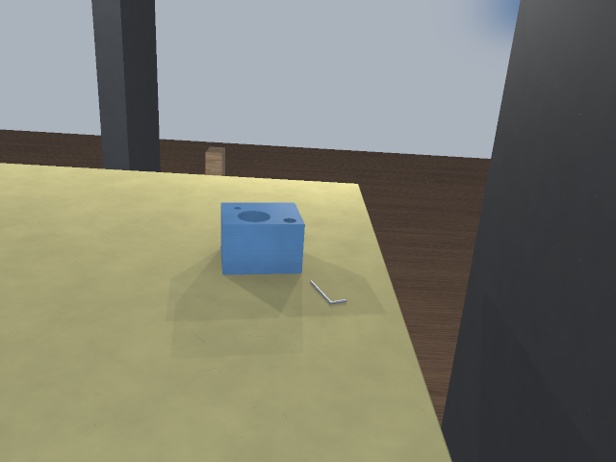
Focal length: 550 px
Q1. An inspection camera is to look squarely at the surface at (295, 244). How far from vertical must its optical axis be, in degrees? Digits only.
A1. 90

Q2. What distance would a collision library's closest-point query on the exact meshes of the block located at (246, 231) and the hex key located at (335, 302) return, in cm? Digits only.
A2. 3.3

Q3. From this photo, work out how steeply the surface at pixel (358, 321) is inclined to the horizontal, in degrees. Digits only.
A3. 0

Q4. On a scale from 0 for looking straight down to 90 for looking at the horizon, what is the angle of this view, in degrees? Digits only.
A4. 69

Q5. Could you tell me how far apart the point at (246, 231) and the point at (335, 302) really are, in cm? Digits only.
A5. 16.4

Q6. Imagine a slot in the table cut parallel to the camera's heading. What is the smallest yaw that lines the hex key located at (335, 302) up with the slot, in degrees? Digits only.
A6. 25

